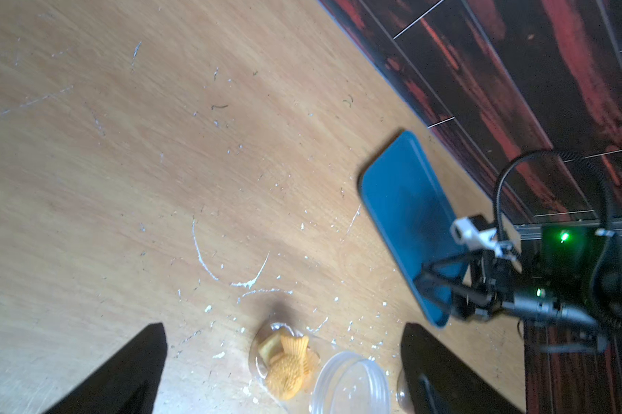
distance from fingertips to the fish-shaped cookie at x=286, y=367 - 17.7 cm
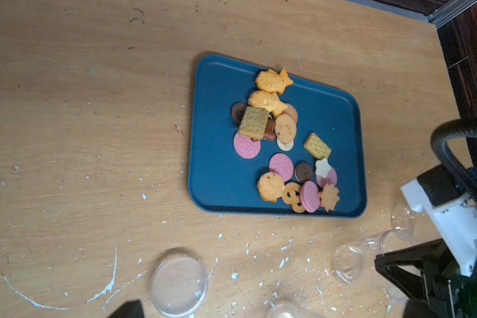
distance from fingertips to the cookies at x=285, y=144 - 34.9 cm
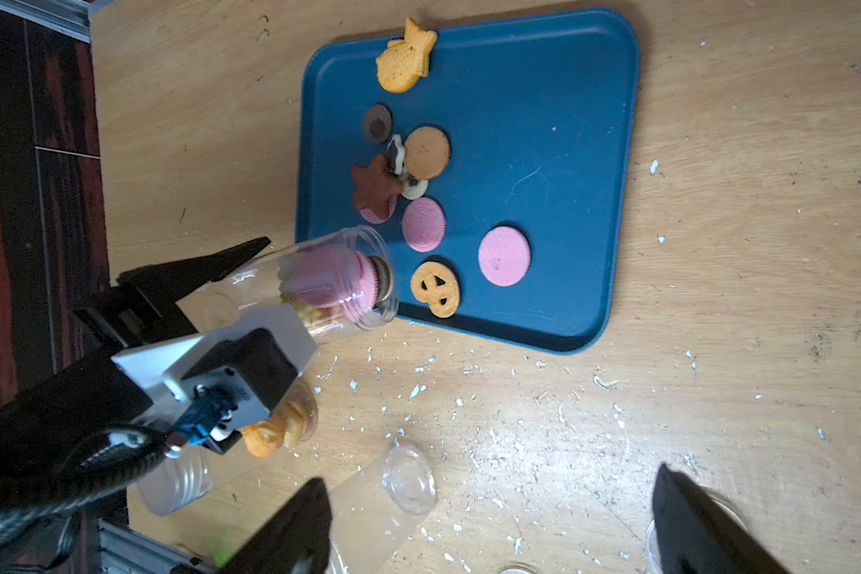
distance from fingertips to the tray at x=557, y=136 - 24.2 cm
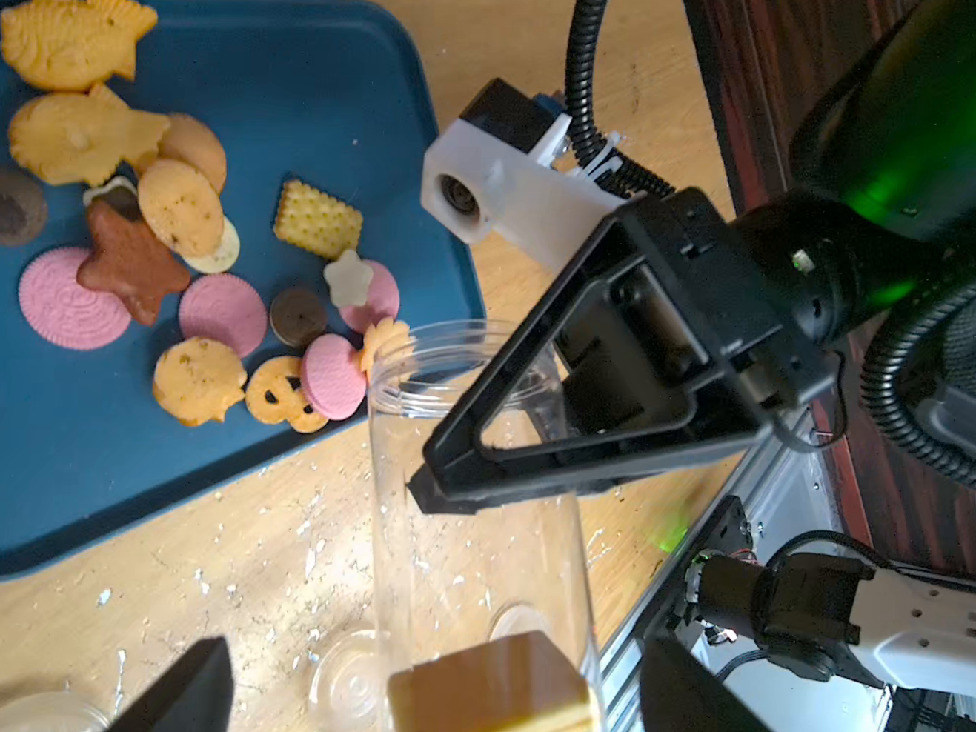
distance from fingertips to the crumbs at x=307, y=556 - 21.6 cm
